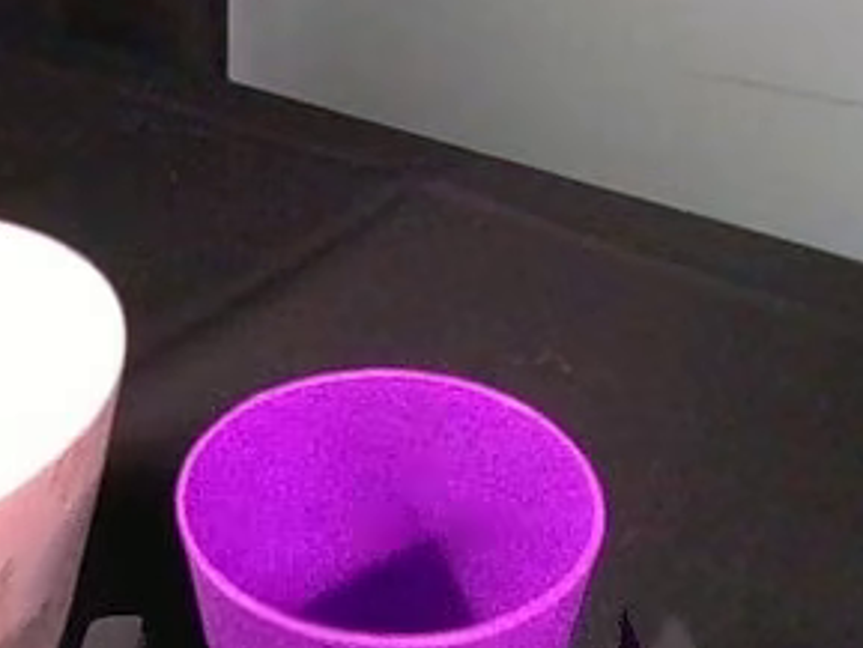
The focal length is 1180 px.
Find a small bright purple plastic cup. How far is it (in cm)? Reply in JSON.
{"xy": [386, 527], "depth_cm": 21.3}
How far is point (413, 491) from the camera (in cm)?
21.0
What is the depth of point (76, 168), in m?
0.49
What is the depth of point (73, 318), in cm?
25.3
